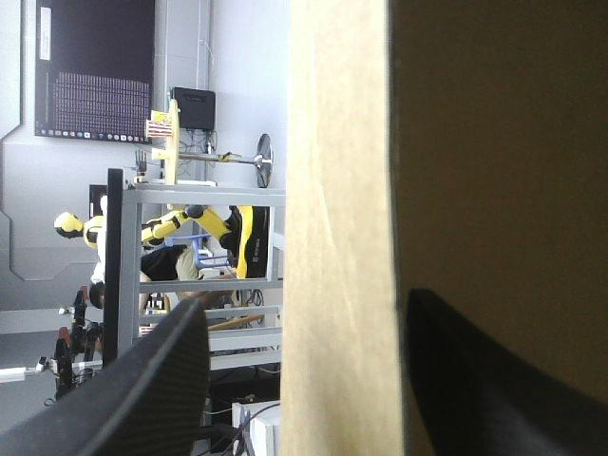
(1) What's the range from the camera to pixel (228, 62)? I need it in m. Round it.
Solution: 3.6 meters
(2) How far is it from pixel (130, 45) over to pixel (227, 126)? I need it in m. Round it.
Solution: 0.9 meters
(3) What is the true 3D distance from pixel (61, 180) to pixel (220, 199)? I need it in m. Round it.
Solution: 2.1 meters
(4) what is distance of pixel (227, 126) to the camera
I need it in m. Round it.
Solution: 3.6 meters
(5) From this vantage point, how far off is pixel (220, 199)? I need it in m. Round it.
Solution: 1.3 meters
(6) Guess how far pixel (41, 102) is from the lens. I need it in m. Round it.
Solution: 3.0 meters
